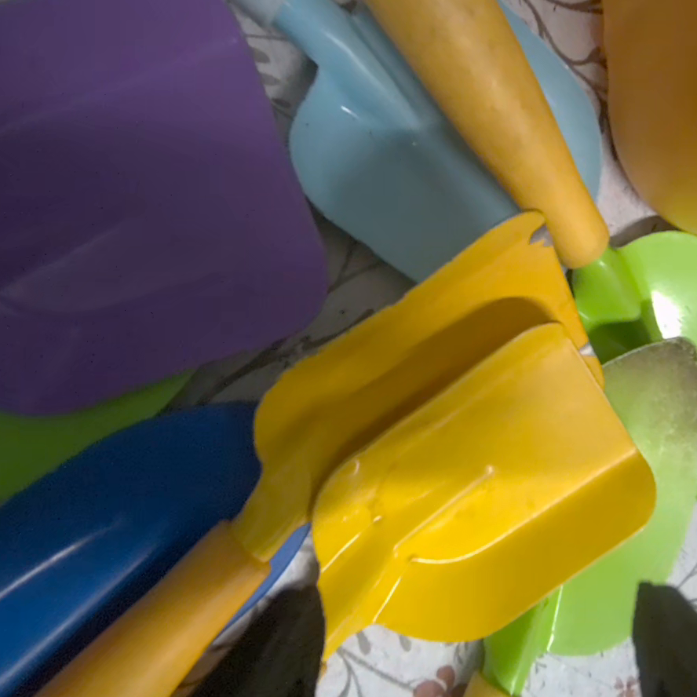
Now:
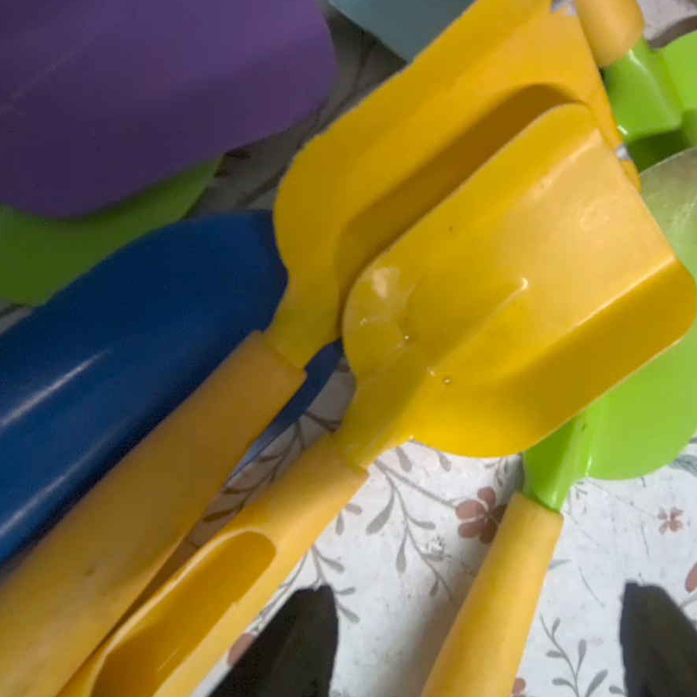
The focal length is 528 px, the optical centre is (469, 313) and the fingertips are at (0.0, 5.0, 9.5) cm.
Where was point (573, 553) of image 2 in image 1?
out of view
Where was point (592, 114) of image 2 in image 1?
[564, 326]
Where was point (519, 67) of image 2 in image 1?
[498, 285]
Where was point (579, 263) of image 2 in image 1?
[546, 452]
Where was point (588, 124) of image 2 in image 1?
[560, 335]
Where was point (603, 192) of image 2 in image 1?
[571, 393]
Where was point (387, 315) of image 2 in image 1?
[358, 499]
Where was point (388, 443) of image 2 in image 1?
[352, 625]
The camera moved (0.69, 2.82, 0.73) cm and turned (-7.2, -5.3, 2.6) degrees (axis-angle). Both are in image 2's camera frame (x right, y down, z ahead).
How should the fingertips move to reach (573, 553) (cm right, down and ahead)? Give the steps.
In image 1: out of view, so can't triangulate
Estimated depth ≈ 17.2 cm
Right of the camera ≈ 3.4 cm
Down from the camera ≈ 7.3 cm
From the fingertips = (right, down, depth) − fingertips = (3.4, 7.3, 17.2) − (0.0, 5.0, 9.5) = (3.4, 2.3, 7.7) cm
Is that point where the fingertips would close? no
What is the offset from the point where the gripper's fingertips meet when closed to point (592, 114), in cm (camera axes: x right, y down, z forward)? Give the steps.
In image 1: (564, 326)
Lens distortion: small, but non-square pixels can throw off triangulation
Estimated depth ≈ 12.3 cm
Right of the camera ≈ 2.9 cm
Down from the camera ≈ -4.4 cm
From the fingertips = (right, down, depth) − fingertips = (2.9, -4.4, 12.3) − (0.0, 5.0, 9.5) = (2.9, -9.4, 2.8) cm
Is that point where the fingertips would close? no
